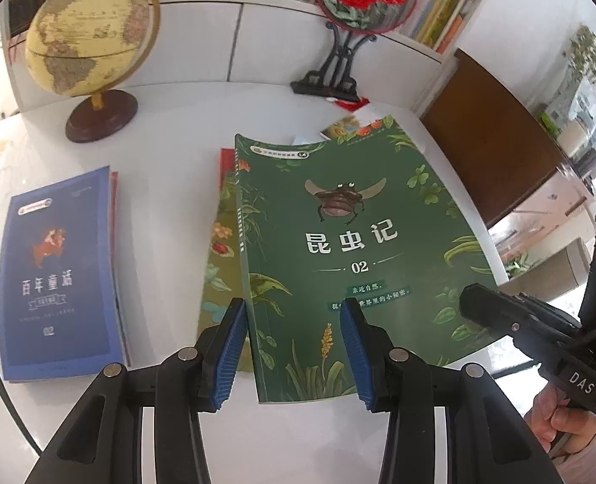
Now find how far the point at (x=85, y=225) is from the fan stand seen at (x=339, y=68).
about 51.4 centimeters
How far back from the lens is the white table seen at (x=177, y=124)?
about 34.5 centimeters
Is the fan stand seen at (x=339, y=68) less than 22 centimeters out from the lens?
no
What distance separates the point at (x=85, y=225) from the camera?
about 20.0 centimeters
